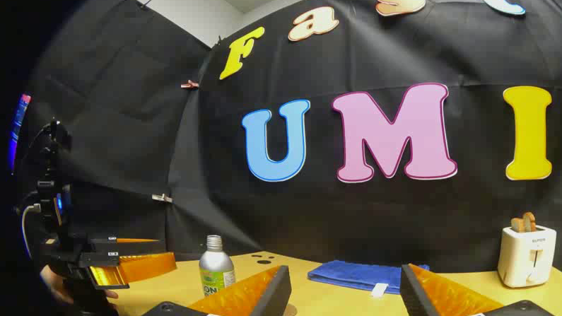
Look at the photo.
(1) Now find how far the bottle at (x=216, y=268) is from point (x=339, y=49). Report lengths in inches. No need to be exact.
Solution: 37in
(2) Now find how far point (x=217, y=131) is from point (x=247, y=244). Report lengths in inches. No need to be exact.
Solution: 27in
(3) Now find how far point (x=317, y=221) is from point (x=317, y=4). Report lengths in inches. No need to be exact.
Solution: 51in
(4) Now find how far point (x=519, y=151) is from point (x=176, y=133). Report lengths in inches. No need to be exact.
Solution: 68in
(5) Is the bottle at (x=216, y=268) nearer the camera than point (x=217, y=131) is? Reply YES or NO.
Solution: YES
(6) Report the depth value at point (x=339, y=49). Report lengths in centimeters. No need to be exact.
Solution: 84cm
